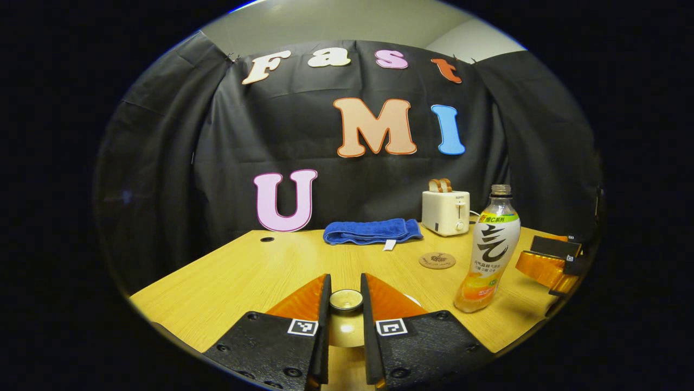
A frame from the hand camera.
Input: quick check: point 318,150 or the coaster seen at 437,260 closer to cam?
Output: coaster seen at 437,260
Input: distance from the teacup lid seen at 346,300 to point 369,120 (millimetres)?
Output: 780
Input: From this vantage point, how far off is the teacup lid seen at 346,300 (millimetres)?
Output: 107
Input: How far is point 408,156 located from the coaster seen at 437,260 (millimetres)?
Output: 573
Input: Now determine: point 447,291 or point 369,120, which is farther from the camera?
Output: point 369,120
Input: How far does point 414,90 lie from the point of view of this shot (millimetres)?
Output: 715
Input: Where along the depth axis is point 408,156, counting from the camera (millimetres)?
Output: 760
Input: From where this photo was taken, how far away is point 481,207 (millimetres)?
Output: 797
